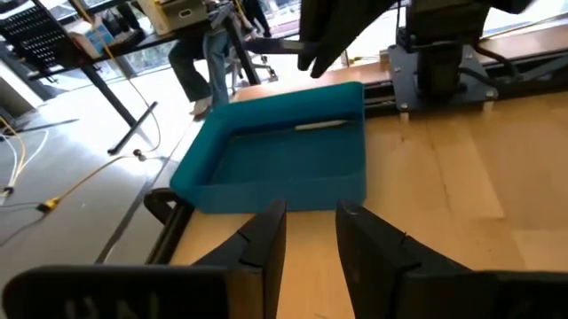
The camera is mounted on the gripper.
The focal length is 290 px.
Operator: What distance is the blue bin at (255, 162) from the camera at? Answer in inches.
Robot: 17.9
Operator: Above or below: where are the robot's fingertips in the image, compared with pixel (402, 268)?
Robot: above
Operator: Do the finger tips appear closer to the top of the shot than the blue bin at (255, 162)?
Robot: no
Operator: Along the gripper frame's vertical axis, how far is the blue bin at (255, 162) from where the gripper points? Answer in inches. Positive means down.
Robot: 3.9
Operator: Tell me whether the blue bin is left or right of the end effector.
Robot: left
